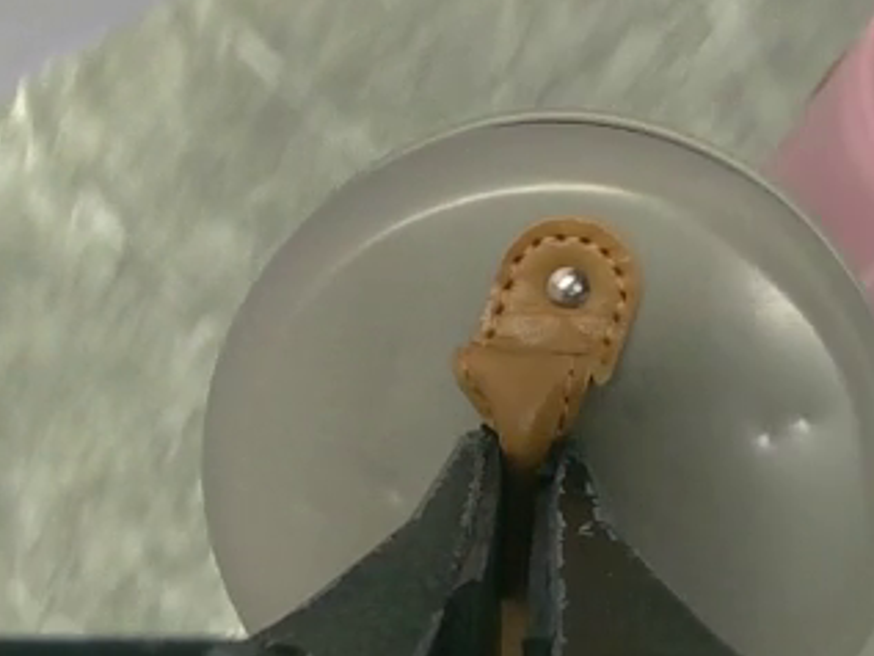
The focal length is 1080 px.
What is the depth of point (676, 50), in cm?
51.6
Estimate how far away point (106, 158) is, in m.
0.47
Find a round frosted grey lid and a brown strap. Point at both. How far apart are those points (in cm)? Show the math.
Round frosted grey lid: at (748, 447), depth ≈ 15.5 cm
Brown strap: at (563, 299), depth ≈ 14.2 cm
Difference in the image plane ≈ 3.4 cm
Depth difference = 15.5 - 14.2 = 1.3 cm
Total distance = √(difference in the image plane² + depth difference²) = √(3.4² + 1.3²) = 3.6 cm
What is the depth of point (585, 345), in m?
0.14
